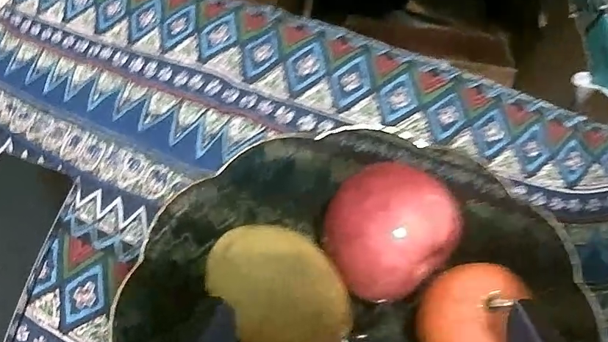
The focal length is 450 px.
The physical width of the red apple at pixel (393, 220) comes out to 6.8 cm.
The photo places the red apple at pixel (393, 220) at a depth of 21.4 cm.
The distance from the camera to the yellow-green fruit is 19.5 cm.
